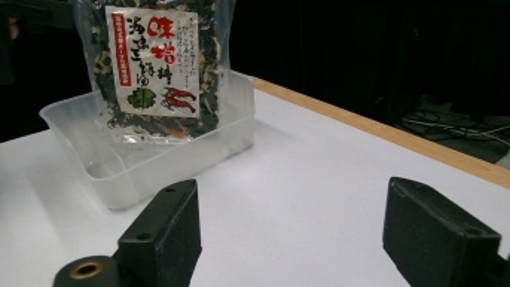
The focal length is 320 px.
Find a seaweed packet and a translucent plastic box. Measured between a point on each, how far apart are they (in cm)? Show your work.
Seaweed packet: pixel (155, 40), depth ~ 34.9 cm
Translucent plastic box: pixel (125, 174), depth ~ 34.2 cm
Offset in the image plane ~ 14.8 cm
Depth offset = 34.9 - 34.2 = 0.7 cm
Total distance = sqrt(offset in the image plane**2 + depth offset**2) = sqrt(14.8**2 + 0.7**2) = 14.8 cm
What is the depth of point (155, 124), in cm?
39.8
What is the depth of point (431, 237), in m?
0.075
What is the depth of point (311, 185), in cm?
38.1
